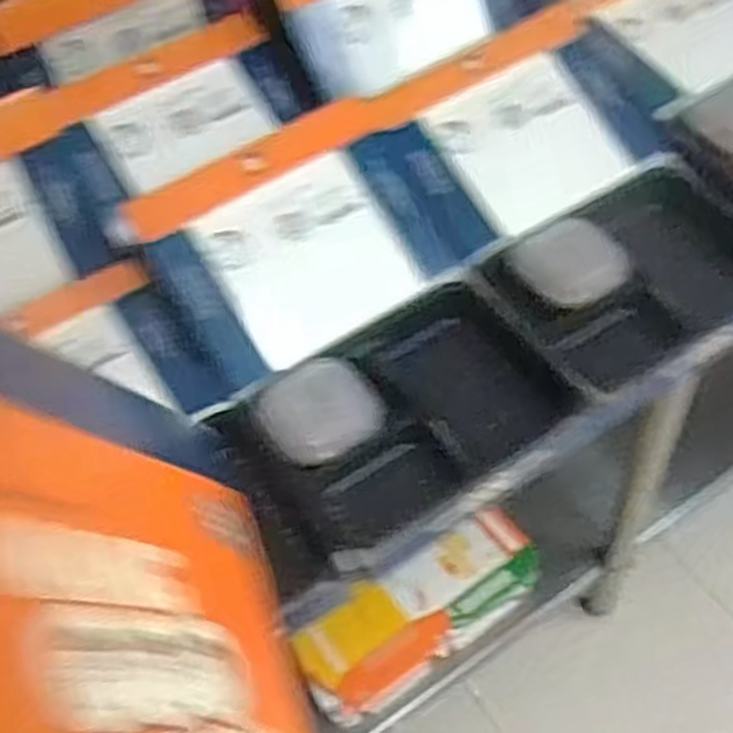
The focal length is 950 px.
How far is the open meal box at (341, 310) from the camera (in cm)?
72.0
